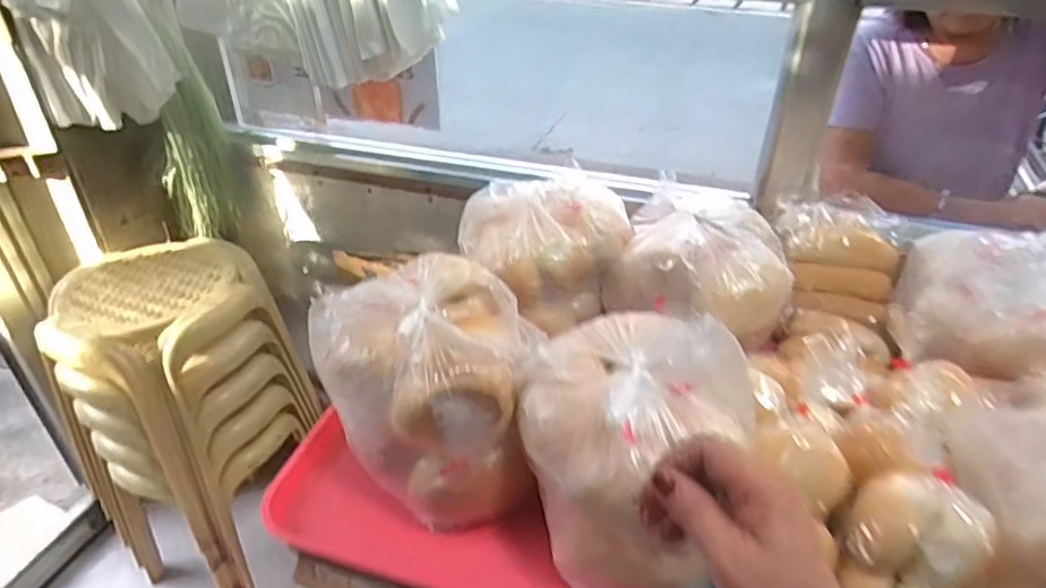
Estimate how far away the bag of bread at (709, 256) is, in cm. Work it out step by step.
Endpoints: (619, 253), (789, 301)
True span ≈ 21.7 cm
Apparent span = √((789 − 619)² + (301 − 253)²) = 177 px
Focal length ≈ 640 px
Depth = focal length × true span / apparent span = 640 × 21.7 / 177 = 78.5 cm
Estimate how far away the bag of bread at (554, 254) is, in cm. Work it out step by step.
Endpoints: (457, 235), (632, 235)
True span ≈ 22.9 cm
Apparent span = 632 − 457 = 175 px
Depth = focal length × true span / apparent span = 640 × 22.9 / 175 = 83.7 cm
